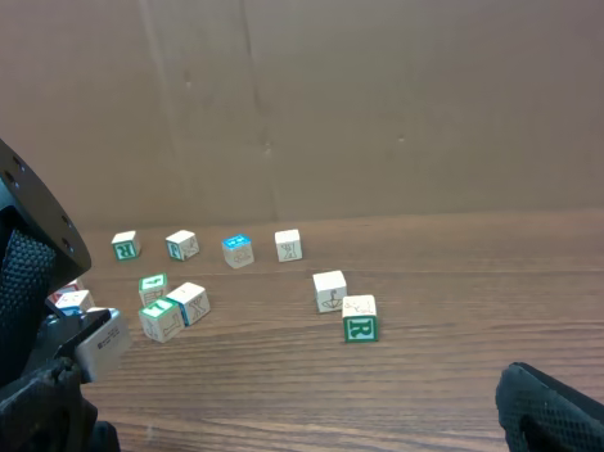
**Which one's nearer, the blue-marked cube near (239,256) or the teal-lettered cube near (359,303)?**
The teal-lettered cube.

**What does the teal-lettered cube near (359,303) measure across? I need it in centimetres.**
2.9 centimetres.

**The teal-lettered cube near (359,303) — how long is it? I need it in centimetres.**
4.2 centimetres.

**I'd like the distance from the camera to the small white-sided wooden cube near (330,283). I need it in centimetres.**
41.9 centimetres.

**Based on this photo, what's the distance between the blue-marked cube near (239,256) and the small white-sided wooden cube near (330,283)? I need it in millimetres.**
159 millimetres.

